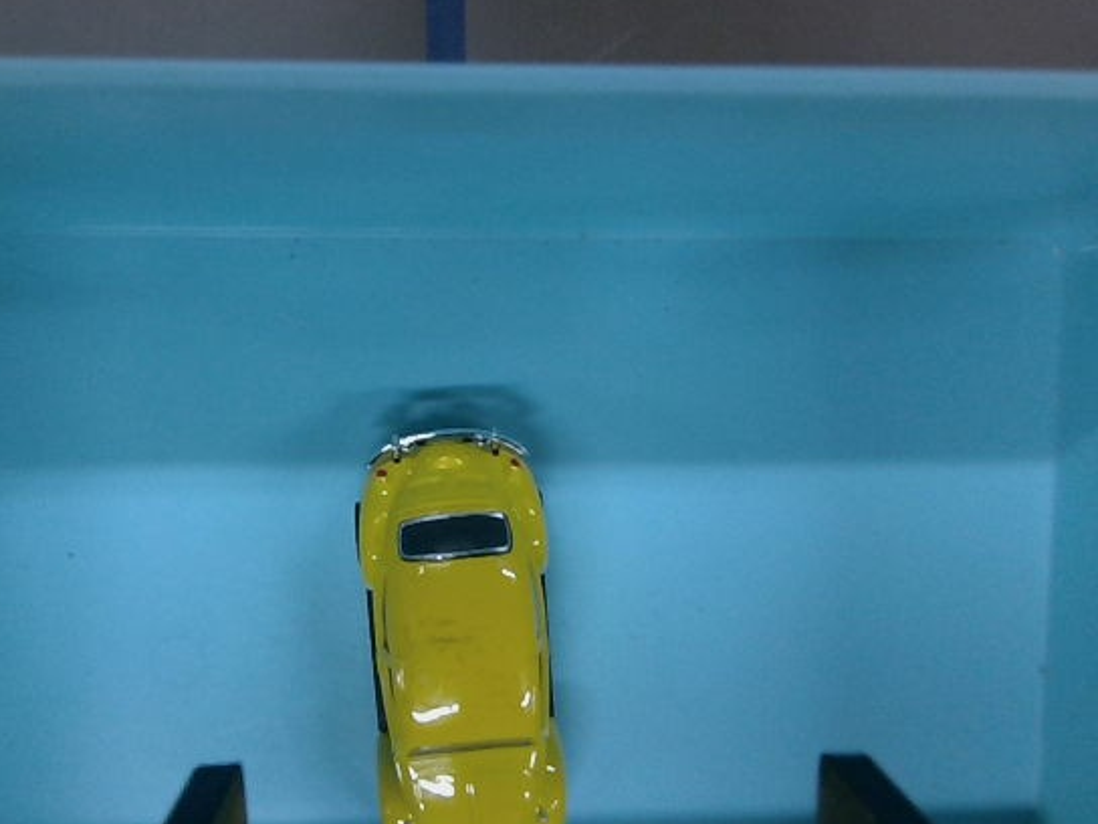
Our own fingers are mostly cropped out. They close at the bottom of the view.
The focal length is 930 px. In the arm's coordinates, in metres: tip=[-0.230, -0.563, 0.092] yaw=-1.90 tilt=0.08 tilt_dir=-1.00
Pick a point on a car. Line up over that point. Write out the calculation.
Car: pixel (455, 703)
Spot straight below the gripper: (500, 695)
Offset right in the picture: about -0.011 m
Offset up in the picture: about -0.002 m
Picture right, in the arm's axes = (cos(yaw), sin(yaw)) = (cos(-1.90), sin(-1.90)) = (-0.323, -0.946)
Picture up, in the arm's axes = (-sin(yaw), cos(yaw)) = (0.946, -0.323)
Move = offset right * picture right + offset up * picture up = -0.011 * (-0.323, -0.946) + (-0.002) * (0.946, -0.323) = (0.002, 0.011) m
New position = tip + move = (-0.230, -0.563) + (0.002, 0.011) = (-0.228, -0.552) m
Distance to move = sqrt(0.002^2 + 0.011^2) = 0.011 m
Lined up before moving (within 0.02 m)? 0.011 < 0.02, so yes
